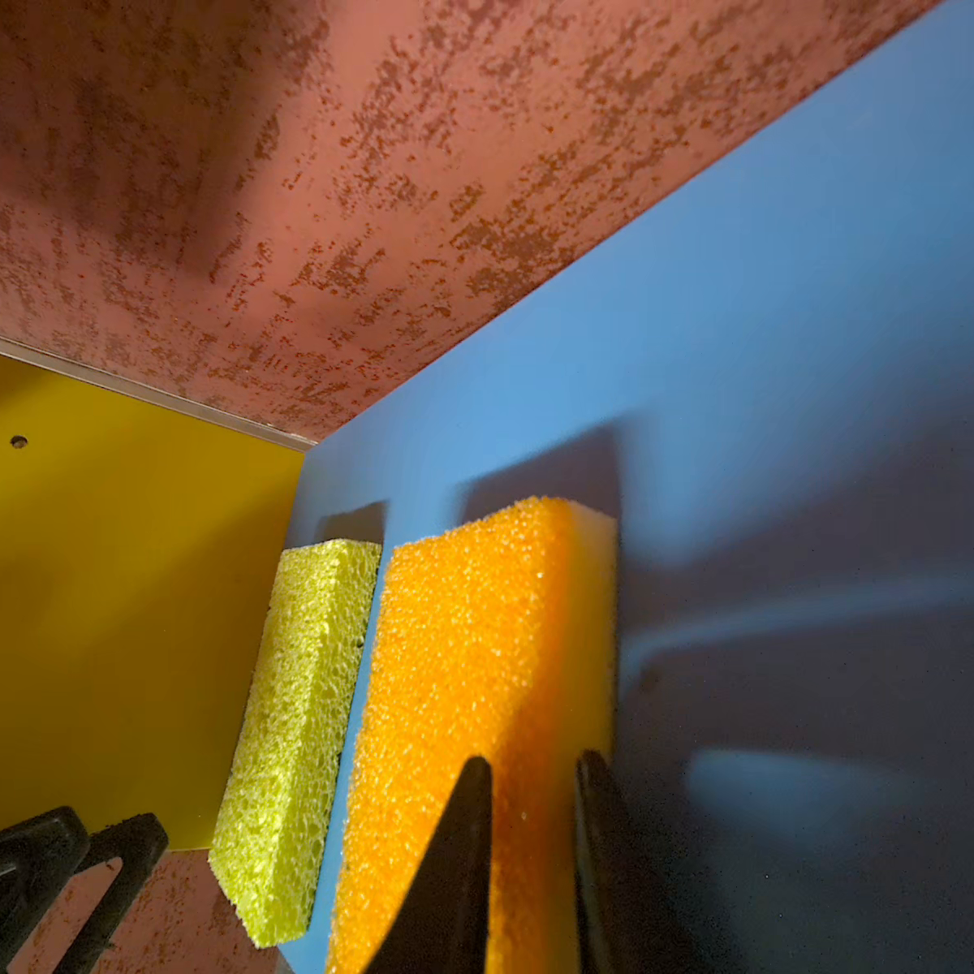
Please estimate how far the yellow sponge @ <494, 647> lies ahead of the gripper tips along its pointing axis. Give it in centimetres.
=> ~1.9 centimetres
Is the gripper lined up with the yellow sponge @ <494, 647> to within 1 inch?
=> yep
